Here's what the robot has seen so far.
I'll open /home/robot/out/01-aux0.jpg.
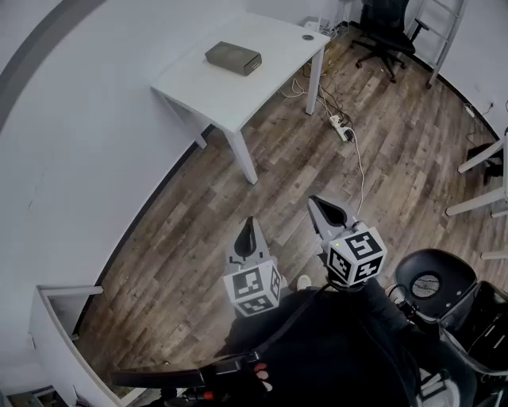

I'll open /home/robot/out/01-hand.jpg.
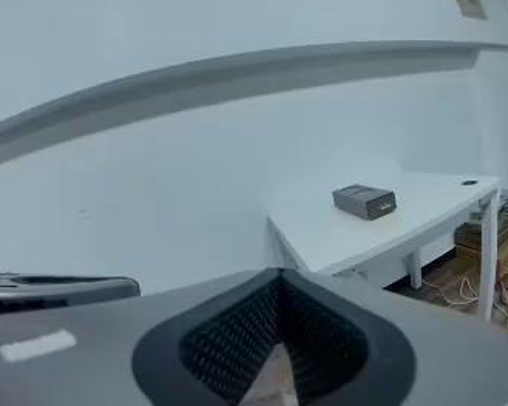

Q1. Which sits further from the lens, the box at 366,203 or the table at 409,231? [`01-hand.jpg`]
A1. The box

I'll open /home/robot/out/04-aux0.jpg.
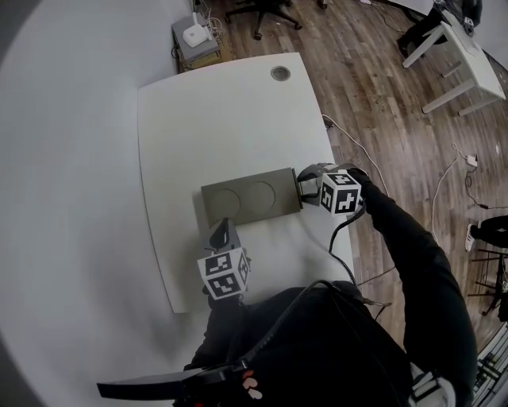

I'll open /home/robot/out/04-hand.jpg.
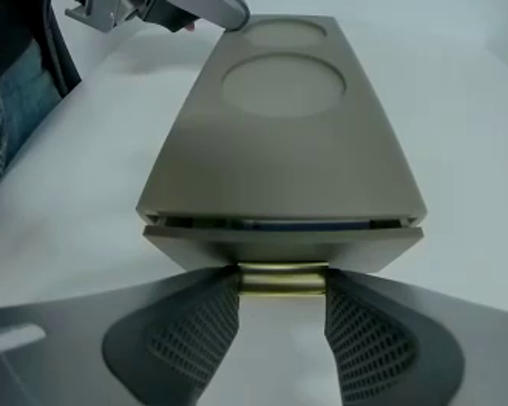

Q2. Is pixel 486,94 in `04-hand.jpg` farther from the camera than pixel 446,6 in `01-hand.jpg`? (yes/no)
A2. No

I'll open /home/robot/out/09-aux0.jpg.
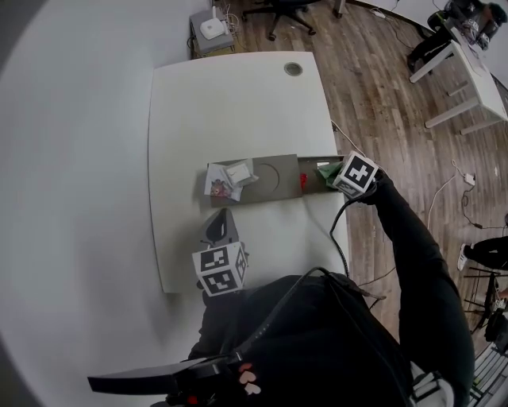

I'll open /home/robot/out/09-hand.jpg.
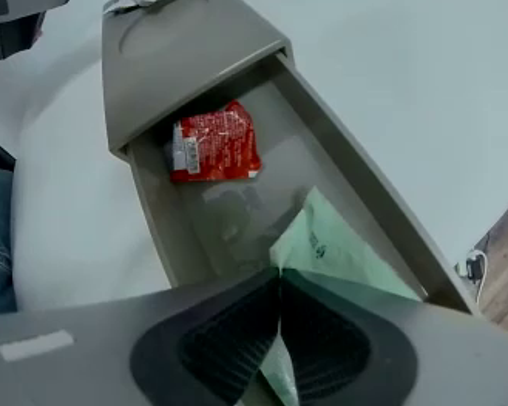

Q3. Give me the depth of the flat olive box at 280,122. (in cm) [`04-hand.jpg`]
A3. 11.4 centimeters

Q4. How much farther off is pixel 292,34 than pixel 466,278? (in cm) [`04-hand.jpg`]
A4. 4.9 centimeters

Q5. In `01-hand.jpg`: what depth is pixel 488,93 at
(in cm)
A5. 113.2 centimeters

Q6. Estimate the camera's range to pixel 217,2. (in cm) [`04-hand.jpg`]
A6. 15.2 centimeters

